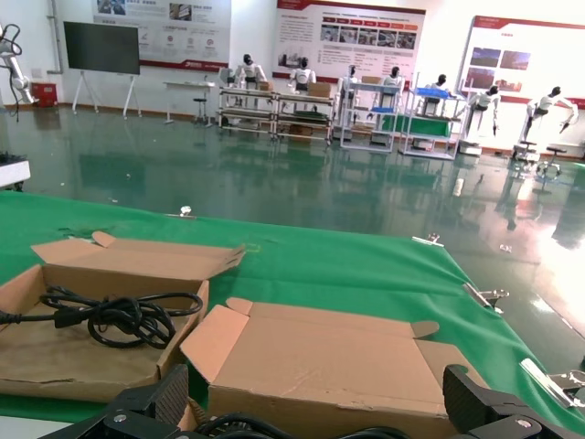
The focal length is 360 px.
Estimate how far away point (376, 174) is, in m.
4.524
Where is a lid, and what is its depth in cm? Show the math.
Location: (144, 258)
Endpoints: (37, 245), (237, 265)
Size in the image = √((237 - 37)² + (265 - 245)²) = 201 px
Physical size ≈ 33.3 cm
Distance = focal length × physical size / size in the image = 360 × 33.3 / 201 = 59.6 cm
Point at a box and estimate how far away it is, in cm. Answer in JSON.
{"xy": [322, 374], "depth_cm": 36.5}
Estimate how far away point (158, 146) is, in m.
4.671
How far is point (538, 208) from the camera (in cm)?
397.2
